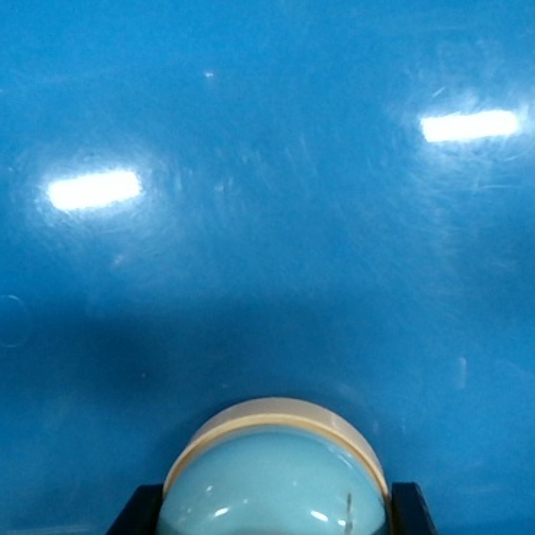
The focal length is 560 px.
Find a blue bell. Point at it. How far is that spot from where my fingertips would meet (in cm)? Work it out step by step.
Where the fingertips would meet: at (277, 506), depth: about 16.4 cm
Blue bell: at (275, 525), depth: about 12.3 cm
Forward = object depth - fingertip depth = 12.3 - 16.4 = -4.1 cm
Right of the fingertips: about 0.2 cm
Down from the fingertips: about -1.1 cm
Straight-line distance = sqrt(forward^2 + right^2 + down^2) = sqrt((-4.1)^2 + 0.2^2 + (-1.1)^2) = 4.2 cm
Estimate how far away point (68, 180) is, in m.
0.165
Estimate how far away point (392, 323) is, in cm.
16.3
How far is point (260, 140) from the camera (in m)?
0.159
